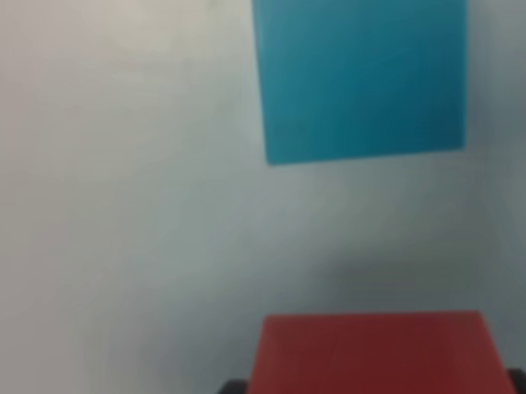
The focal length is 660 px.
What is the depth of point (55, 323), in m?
0.18
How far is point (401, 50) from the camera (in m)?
0.13
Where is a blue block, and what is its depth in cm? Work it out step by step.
Pixel: (362, 61)
Endpoints: (260, 70), (464, 70)
Size in pixels = 464 - 260 = 204 px
Actual size: about 4.0 cm
Distance = focal length * actual size / size in pixels = 660 * 4.0 / 204 = 12.9 cm
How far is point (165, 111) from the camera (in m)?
0.17
